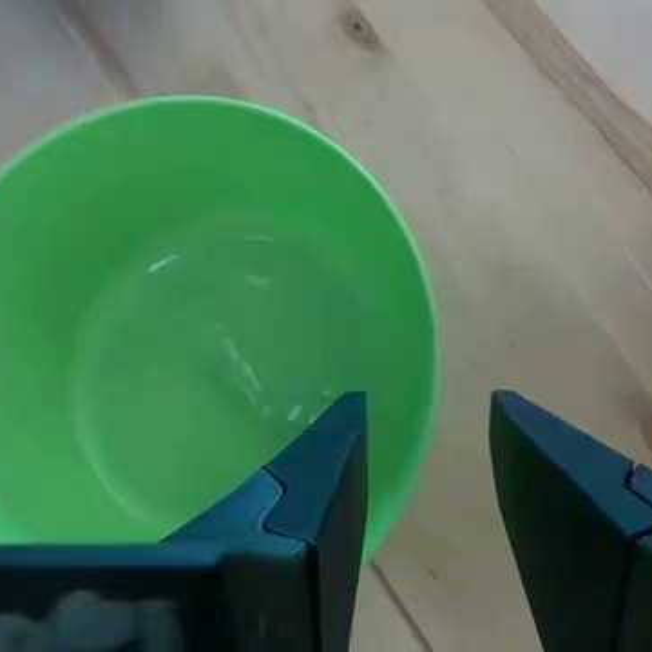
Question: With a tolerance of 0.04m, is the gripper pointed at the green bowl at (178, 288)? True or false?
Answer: False

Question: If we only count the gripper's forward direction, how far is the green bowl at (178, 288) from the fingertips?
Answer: 2.7in

